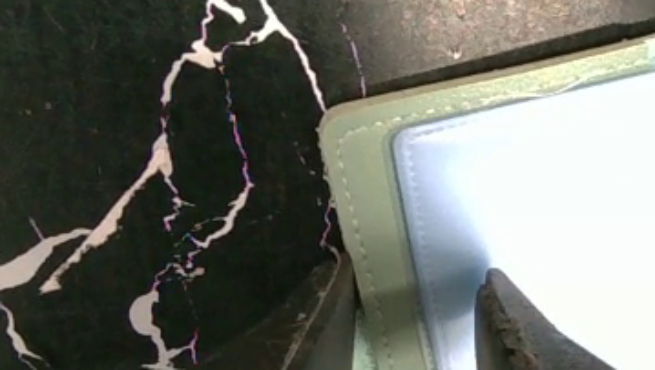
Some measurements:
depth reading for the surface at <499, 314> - 111 mm
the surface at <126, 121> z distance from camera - 131 mm
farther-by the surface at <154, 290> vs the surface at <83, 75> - 21 mm
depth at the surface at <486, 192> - 143 mm
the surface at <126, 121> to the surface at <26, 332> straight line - 46 mm
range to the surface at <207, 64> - 128 mm
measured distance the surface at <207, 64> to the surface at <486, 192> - 54 mm
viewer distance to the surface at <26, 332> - 148 mm
